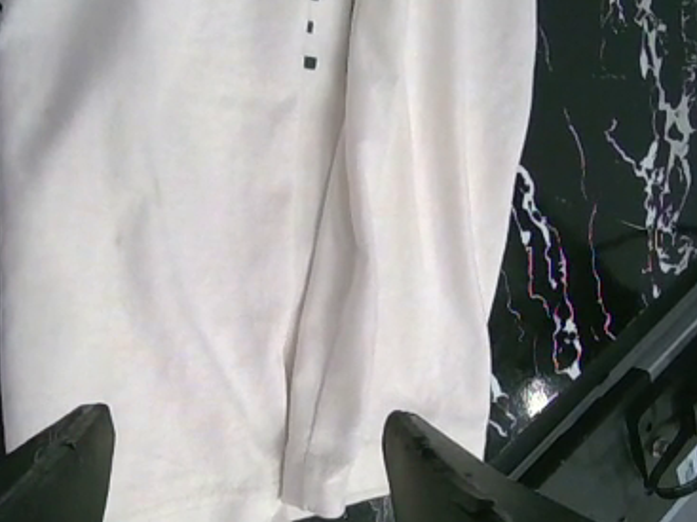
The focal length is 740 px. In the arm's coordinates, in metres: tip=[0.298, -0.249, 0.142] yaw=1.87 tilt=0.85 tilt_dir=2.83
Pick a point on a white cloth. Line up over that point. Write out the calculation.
White cloth: at (257, 171)
Spot straight below the gripper: (56, 326)
Offset right in the picture ≈ 0.080 m
Offset up in the picture ≈ 0.051 m
Picture right, in the arm's axes = (cos(yaw), sin(yaw)) = (cos(1.87), sin(1.87)) = (-0.295, 0.956)
Picture up, in the arm's axes = (-sin(yaw), cos(yaw)) = (-0.956, -0.295)
Move = offset right × picture right + offset up × picture up = 0.080 × (-0.295, 0.956) + 0.051 × (-0.956, -0.295) = (-0.072, 0.061) m
Goal = tip + move = (0.298, -0.249) + (-0.072, 0.061) = (0.226, -0.188) m
Distance to move = √((-0.072)² + 0.061²) = 0.094 m
Lined up before moving (within 0.02 m)? 0.094 ≥ 0.02, so no
